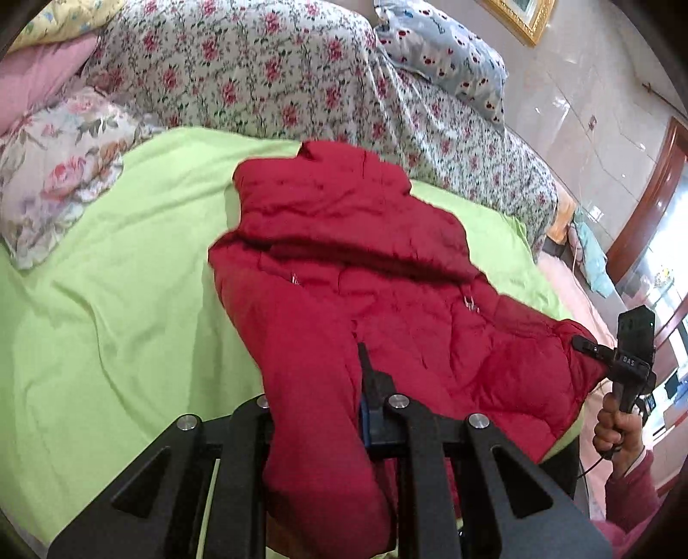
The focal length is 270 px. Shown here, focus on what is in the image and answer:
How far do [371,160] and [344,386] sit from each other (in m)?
0.54

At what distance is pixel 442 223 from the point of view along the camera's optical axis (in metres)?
0.45

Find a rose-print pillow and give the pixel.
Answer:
[56,176]

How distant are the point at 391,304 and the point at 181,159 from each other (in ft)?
1.44

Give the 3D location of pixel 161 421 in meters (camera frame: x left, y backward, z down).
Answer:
(0.147, -0.173, 0.121)

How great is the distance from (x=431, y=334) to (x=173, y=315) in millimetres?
313

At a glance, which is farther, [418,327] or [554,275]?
[554,275]

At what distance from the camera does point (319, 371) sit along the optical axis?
0.08 meters

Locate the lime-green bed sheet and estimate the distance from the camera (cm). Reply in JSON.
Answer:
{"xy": [107, 301], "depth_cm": 21.5}

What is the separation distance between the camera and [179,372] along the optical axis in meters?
0.21

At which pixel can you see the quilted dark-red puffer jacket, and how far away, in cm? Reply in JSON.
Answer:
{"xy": [387, 301], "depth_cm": 34.0}

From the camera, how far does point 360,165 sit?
1.645 feet

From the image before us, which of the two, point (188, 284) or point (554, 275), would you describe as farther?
point (554, 275)

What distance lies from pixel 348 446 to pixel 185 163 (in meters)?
0.50

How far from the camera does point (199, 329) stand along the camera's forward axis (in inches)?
9.76

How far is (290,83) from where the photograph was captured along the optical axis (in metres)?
0.44

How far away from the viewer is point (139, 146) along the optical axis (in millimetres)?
360

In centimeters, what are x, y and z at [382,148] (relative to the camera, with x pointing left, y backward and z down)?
(-13.0, -61.4, -34.4)

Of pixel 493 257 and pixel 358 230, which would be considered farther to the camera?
pixel 493 257

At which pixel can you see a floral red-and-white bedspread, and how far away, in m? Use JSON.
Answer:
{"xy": [258, 73], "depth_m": 0.406}

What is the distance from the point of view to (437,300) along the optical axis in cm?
38.4
